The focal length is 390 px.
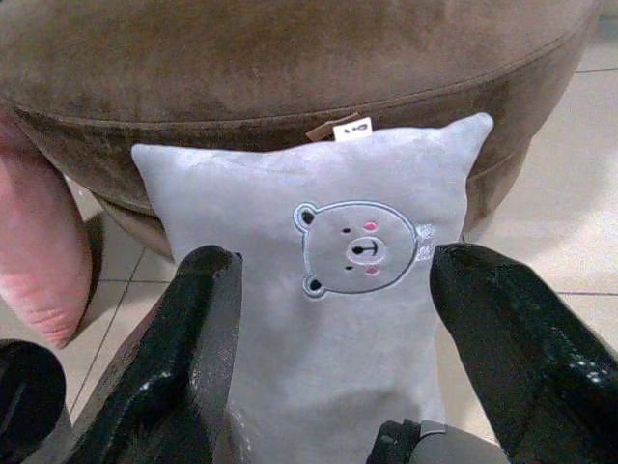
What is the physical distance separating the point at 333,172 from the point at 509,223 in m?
0.49

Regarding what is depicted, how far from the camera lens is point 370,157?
0.900 feet

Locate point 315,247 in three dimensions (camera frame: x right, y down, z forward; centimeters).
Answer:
(0.5, 1.2, 27.2)

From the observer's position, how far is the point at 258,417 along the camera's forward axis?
0.36 meters

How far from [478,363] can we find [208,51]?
0.33 meters

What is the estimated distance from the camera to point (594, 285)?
0.56 metres

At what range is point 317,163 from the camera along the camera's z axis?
27.9cm

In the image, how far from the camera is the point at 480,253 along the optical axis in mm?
88

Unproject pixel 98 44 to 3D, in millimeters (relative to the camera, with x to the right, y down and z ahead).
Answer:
(-194, -172, 362)

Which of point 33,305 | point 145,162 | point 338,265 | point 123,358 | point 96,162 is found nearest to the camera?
point 123,358

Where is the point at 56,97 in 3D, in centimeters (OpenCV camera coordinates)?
(-23.6, -12.5, 36.7)

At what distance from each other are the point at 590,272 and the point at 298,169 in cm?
52.8

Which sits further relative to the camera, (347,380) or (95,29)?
(95,29)

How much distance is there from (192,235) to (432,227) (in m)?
0.18

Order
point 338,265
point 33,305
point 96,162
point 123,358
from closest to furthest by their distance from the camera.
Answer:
point 123,358 → point 338,265 → point 96,162 → point 33,305

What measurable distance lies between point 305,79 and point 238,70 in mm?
57

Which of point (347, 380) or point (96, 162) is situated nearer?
point (347, 380)

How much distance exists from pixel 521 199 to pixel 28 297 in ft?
2.60

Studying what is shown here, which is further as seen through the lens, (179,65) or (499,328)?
(179,65)

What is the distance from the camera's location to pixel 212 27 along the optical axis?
33.9cm

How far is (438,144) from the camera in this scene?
10.69 inches

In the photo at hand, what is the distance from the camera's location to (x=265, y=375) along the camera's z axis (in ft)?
1.09

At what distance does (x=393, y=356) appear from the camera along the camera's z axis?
31.2cm
